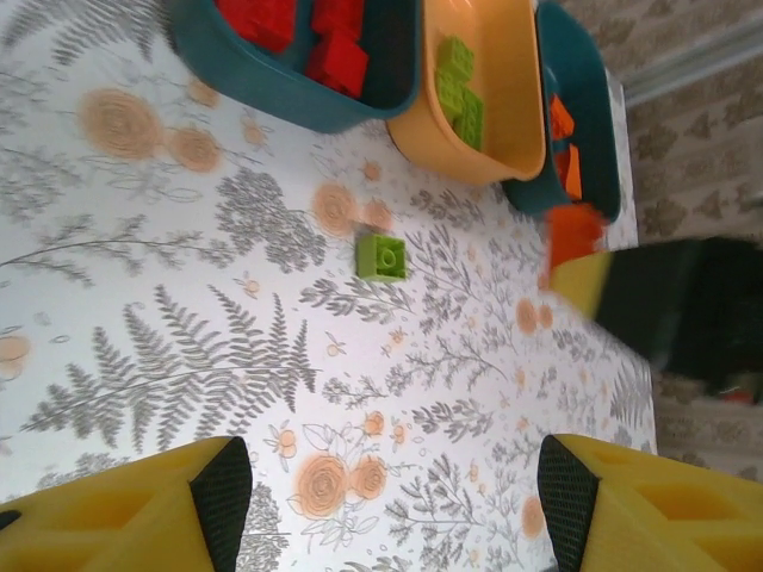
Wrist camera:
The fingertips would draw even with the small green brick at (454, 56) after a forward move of 0.420m.
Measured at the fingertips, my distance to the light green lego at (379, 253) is 0.258m.
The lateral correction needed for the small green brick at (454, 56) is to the right.
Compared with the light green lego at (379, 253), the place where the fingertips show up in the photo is lower.
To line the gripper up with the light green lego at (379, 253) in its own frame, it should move 0.007m left and 0.056m down.
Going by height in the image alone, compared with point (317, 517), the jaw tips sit higher.
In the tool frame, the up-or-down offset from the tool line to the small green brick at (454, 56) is 0.077m up.
